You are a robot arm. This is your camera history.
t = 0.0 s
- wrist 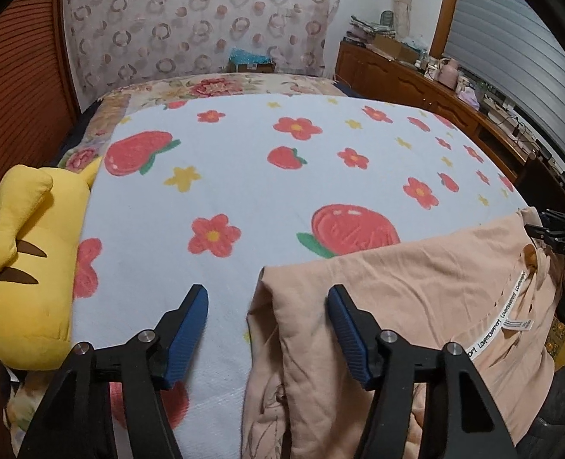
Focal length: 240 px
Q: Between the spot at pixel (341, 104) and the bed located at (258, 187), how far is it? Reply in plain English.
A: The distance from the bed located at (258, 187) to the spot at pixel (341, 104) is 9.3 inches.
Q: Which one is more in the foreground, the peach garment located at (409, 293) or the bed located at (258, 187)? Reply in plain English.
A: Checking the peach garment located at (409, 293) against the bed located at (258, 187), the one with less depth is the peach garment.
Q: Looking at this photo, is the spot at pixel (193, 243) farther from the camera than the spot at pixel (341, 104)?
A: No.
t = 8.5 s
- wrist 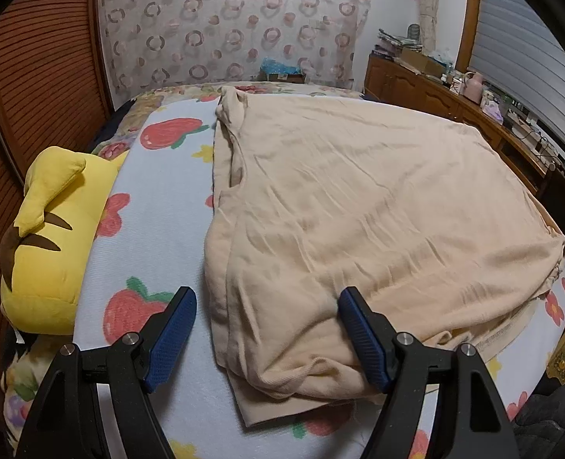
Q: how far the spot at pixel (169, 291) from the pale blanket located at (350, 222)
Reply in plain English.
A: A string stretched from the spot at pixel (169, 291) to the pale blanket located at (350, 222) would measure 4.5 inches.
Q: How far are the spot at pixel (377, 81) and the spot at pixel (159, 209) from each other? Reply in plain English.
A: In the real scene, the spot at pixel (377, 81) and the spot at pixel (159, 209) are separated by 89.2 inches, point to point.
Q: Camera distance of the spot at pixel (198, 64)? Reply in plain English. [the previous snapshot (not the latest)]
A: The camera sees the spot at pixel (198, 64) at a depth of 58.1 inches.
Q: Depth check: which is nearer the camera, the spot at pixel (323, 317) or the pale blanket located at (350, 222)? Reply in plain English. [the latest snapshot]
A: Of the spot at pixel (323, 317) and the pale blanket located at (350, 222), nearest the camera position is the spot at pixel (323, 317).
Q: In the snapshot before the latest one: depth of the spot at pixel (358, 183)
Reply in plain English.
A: The spot at pixel (358, 183) appears at a camera distance of 7.9 inches.
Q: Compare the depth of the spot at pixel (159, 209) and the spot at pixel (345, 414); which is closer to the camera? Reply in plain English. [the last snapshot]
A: When the spot at pixel (159, 209) and the spot at pixel (345, 414) are compared by distance to the camera, the closer is the spot at pixel (345, 414).
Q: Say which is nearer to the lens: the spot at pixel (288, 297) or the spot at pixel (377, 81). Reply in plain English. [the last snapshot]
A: Of the spot at pixel (288, 297) and the spot at pixel (377, 81), the one in front from the camera's view is the spot at pixel (288, 297).
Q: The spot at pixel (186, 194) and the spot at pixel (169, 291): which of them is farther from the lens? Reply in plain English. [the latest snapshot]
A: Ranking the spot at pixel (186, 194) and the spot at pixel (169, 291) by depth, the farther comes out as the spot at pixel (186, 194).
